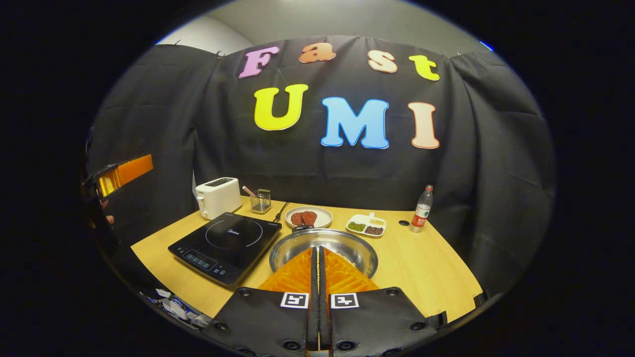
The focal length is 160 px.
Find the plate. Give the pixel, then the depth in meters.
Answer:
(323,218), 0.709 meters

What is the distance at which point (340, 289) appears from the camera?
0.251 feet

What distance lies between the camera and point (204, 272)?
0.25 m

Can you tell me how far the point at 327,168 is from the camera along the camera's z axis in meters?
0.85

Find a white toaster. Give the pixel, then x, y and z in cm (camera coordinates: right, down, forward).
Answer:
(217,197), at (-42.8, 7.0, 57.5)

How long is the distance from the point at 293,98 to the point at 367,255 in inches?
35.26

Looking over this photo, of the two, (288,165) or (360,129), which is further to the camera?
(288,165)

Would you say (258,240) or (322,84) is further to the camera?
(322,84)

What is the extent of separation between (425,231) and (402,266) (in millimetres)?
291

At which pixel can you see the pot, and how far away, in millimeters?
(341, 243), 475 millimeters

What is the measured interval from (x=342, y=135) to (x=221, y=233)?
2.414ft

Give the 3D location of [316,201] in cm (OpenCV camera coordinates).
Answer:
(-1.4, 12.2, 90.0)

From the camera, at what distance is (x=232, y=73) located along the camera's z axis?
0.76 meters

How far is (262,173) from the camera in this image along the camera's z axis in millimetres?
906

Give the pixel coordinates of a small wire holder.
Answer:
[261, 201]

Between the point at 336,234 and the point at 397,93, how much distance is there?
846mm

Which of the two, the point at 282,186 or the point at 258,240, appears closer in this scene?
the point at 258,240

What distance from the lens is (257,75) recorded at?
0.76m

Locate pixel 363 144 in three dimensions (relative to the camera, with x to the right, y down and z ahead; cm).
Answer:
(22.8, -22.5, 78.2)

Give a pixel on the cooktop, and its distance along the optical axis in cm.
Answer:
(225, 245), 37.8 cm

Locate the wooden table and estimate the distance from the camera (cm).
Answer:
(426, 267), 34.7 cm

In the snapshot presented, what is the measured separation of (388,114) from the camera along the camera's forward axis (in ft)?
2.35

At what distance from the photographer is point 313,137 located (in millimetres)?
818
